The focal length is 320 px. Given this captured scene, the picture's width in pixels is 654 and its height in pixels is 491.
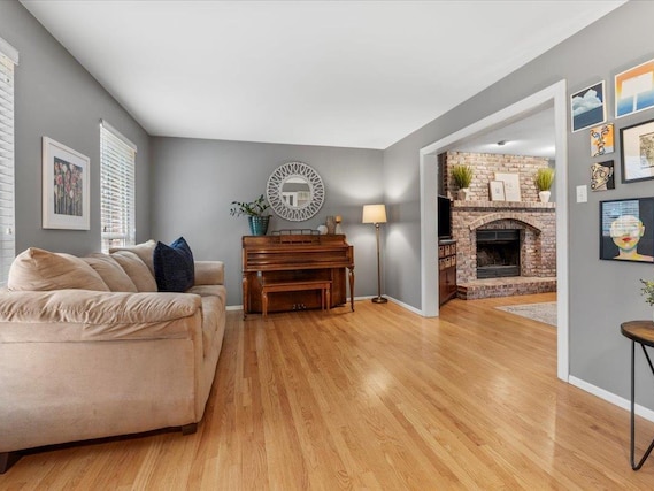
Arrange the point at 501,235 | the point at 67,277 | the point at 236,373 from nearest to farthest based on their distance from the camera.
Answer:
the point at 67,277 < the point at 236,373 < the point at 501,235

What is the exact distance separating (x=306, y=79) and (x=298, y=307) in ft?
9.21

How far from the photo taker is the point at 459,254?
545cm

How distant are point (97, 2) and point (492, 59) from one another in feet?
8.69

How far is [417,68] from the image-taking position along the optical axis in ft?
8.52

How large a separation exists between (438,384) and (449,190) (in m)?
3.92

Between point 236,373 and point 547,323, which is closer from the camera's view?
point 236,373

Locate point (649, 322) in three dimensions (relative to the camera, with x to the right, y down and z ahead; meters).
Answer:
(1.61, 0.38, 1.59)

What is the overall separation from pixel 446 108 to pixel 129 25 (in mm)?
2884

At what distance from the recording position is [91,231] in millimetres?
2685

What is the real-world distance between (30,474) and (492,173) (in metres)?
6.40

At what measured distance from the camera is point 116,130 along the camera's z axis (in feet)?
10.3

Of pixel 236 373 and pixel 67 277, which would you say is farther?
pixel 236 373

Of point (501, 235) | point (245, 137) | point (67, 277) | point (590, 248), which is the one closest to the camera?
point (67, 277)

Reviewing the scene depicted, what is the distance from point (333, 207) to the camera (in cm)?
489

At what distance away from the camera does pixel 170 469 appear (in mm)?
1437

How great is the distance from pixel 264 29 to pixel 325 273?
3110 mm

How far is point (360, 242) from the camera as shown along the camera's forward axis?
16.6 feet

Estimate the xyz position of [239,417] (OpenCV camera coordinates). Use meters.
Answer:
(-0.50, 0.99, 1.85)

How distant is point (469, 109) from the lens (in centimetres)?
315

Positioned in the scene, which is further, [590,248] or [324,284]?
[324,284]

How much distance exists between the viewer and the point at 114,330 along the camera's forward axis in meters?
1.50

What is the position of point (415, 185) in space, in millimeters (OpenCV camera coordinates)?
(1160, -782, 4192)
